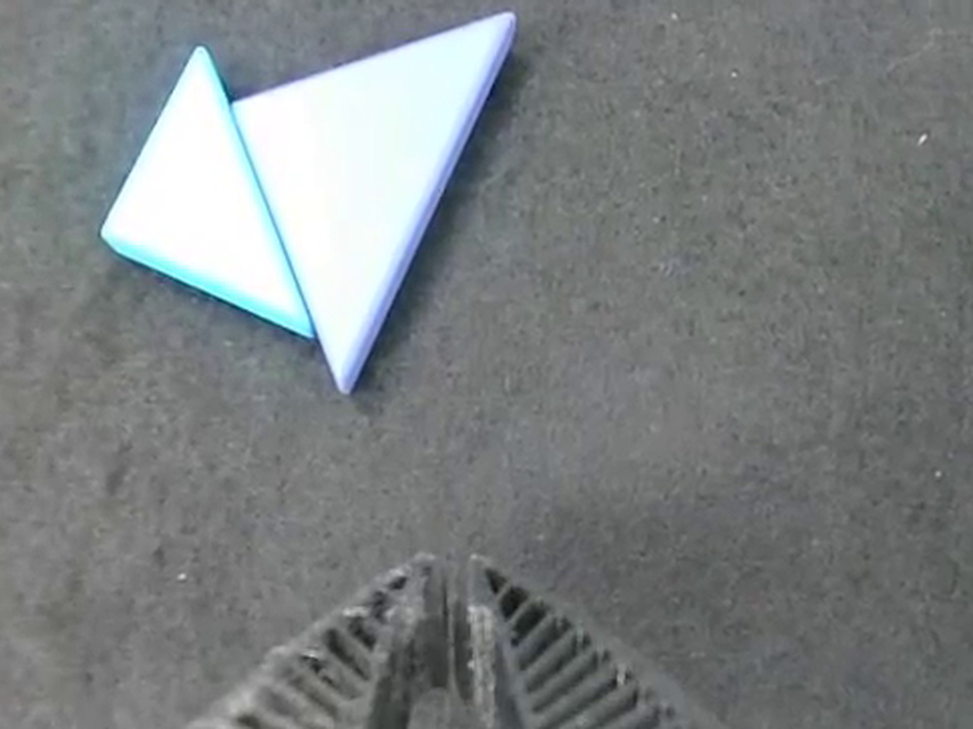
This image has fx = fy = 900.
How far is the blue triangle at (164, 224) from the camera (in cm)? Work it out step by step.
Actual span ≈ 2.5 cm
Edge pixels: (109, 245), (260, 189)
Span in pixels = sqrt((260 - 109)^2 + (245 - 189)^2) = 161 px
Depth = focal length * actual span / span in pixels = 900 * 2.5 / 161 = 14.0 cm
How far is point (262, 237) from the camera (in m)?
0.14
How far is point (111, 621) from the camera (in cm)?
14.3
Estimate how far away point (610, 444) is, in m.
0.15
